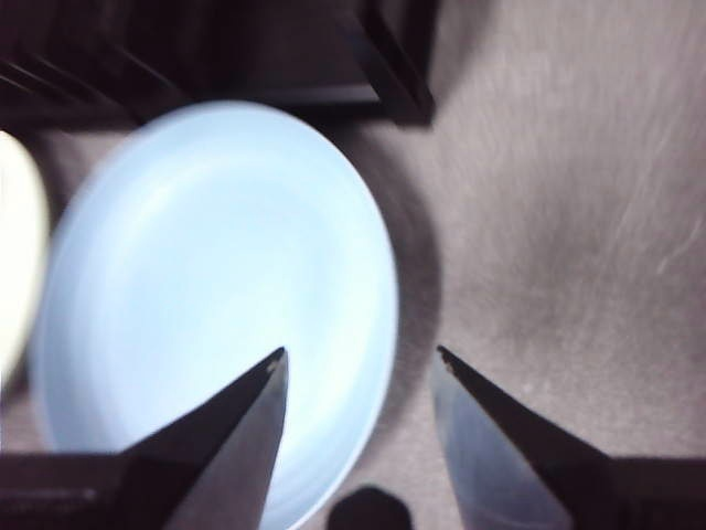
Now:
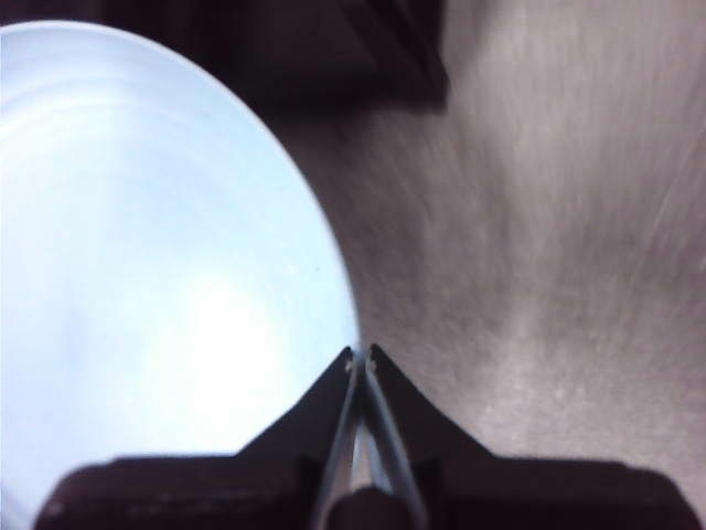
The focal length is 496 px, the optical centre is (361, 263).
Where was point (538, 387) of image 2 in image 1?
[509, 382]
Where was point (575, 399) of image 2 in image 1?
[542, 394]
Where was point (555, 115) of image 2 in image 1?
[529, 137]
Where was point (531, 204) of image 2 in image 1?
[506, 214]
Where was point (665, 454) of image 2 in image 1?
[626, 446]
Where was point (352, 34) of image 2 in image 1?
[350, 61]
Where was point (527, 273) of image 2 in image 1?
[501, 276]
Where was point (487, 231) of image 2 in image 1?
[465, 238]
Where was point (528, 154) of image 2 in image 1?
[505, 170]
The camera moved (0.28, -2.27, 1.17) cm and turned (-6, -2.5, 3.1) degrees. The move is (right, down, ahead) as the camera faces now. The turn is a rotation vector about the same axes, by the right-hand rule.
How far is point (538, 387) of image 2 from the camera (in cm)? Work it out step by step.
Match in image 1: (509, 382)
Lens distortion: small
With the camera's turn undone = (509, 382) rotated by (6, 2.5, -3.1) degrees = (535, 321)
Parallax in y = 321 − 387 = -66 px
Pixels from centre = 321 − 263 = 58 px
Depth = (focal length × move down − pixels from centre × move ahead) ÷ parallax = (496 × (-2.27) − 58 × 1.17) ÷ (-66) = (-1125.92 − 67.86) ÷ (-66) = -1193.78 ÷ (-66) = 18.1 cm
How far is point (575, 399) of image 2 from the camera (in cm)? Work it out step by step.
Match in image 1: (542, 394)
Lens distortion: small
With the camera's turn undone = (542, 394) rotated by (6, 2.5, -3.1) degrees = (568, 331)
Parallax in y = 331 − 399 = -68 px
Pixels from centre = 331 − 263 = 68 px
Depth = (focal length × move down − pixels from centre × move ahead) ÷ parallax = (496 × (-2.27) − 68 × 1.17) ÷ (-68) = (-1125.92 − 79.56) ÷ (-68) = -1205.48 ÷ (-68) = 17.7 cm
